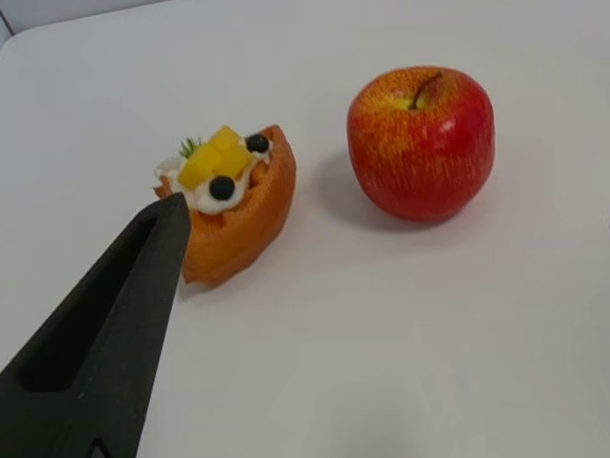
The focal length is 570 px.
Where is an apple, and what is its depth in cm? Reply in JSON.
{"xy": [420, 142], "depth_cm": 27.2}
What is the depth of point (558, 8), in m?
0.475
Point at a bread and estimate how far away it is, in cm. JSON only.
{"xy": [231, 200], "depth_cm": 29.0}
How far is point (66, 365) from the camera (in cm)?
8.2
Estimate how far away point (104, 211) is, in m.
0.360
